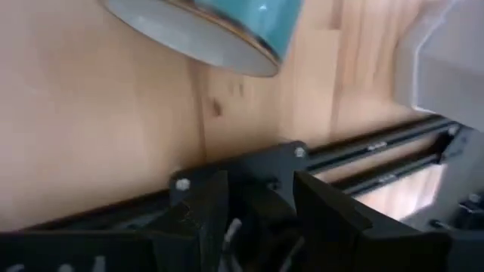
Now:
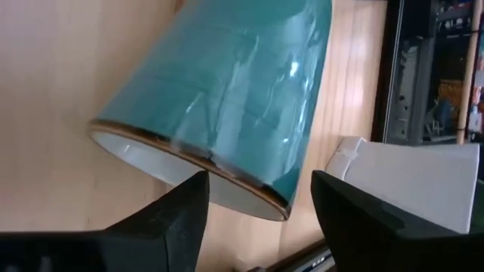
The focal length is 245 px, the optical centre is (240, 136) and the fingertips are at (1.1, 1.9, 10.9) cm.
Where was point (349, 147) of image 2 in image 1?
[432, 13]
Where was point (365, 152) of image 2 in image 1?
[455, 16]
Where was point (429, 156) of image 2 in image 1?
out of view
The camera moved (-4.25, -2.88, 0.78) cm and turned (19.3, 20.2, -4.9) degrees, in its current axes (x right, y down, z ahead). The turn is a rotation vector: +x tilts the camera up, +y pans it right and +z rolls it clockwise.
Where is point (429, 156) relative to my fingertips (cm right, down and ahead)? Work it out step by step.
Same point in image 1: out of view, so can't triangulate
Depth ≈ 25.8 cm
Right of the camera ≈ 20.2 cm
Down from the camera ≈ 2.0 cm
Offset = (right, down, depth) - fingertips = (20.2, 2.0, 25.8) - (1.1, 1.9, 10.9) = (19.1, 0.1, 14.9) cm
Between the fingers? no
